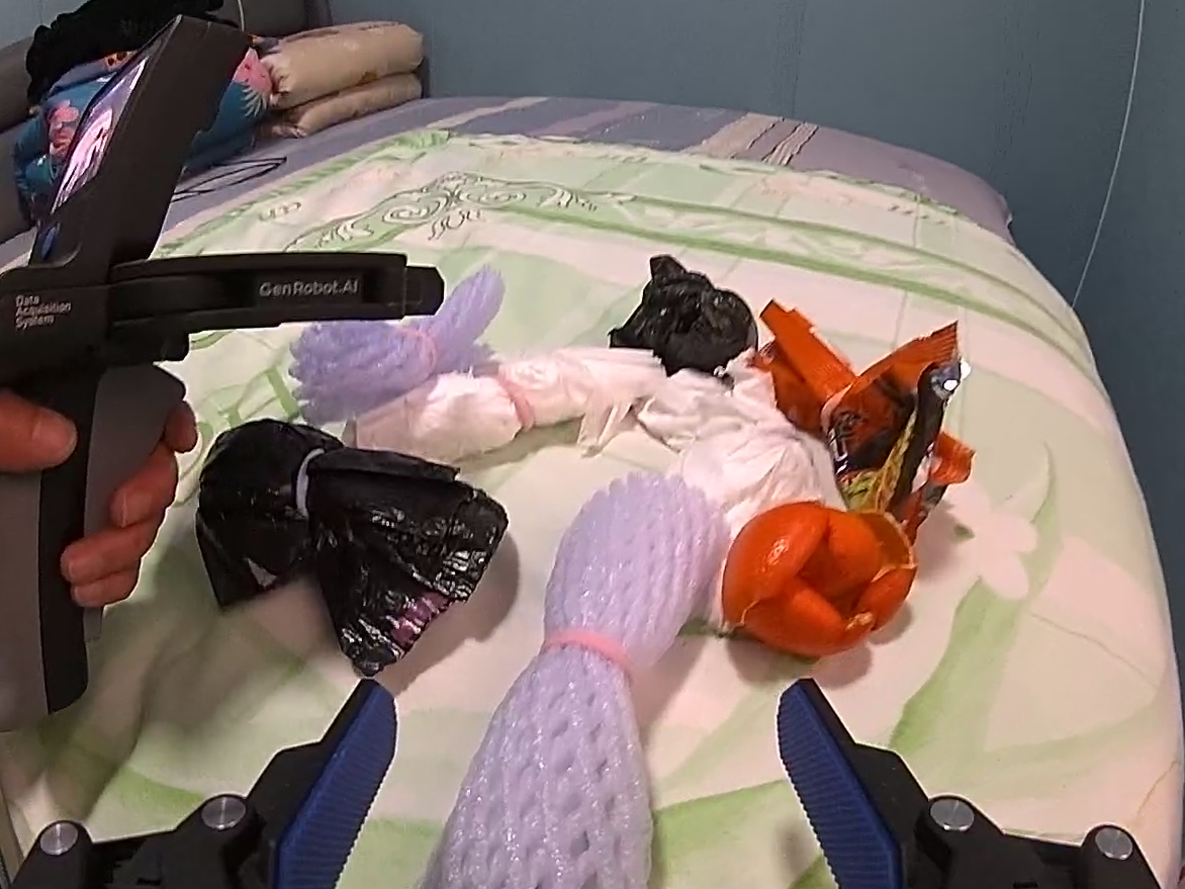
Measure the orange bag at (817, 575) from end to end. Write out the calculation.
Actual span ≈ 4.6 cm
Opposite edges: (804, 659), (829, 507)
Span in pixels = sqrt((829 - 804)^2 + (659 - 507)^2) = 154 px
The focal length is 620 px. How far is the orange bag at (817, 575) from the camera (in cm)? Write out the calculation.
Depth = focal length * actual span / span in pixels = 620 * 4.6 / 154 = 18.5 cm
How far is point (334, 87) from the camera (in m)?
1.330
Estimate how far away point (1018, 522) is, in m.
0.218
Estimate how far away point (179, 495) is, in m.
0.252
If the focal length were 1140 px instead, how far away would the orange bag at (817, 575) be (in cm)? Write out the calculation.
Depth = focal length * actual span / span in pixels = 1140 * 4.6 / 154 = 34.1 cm
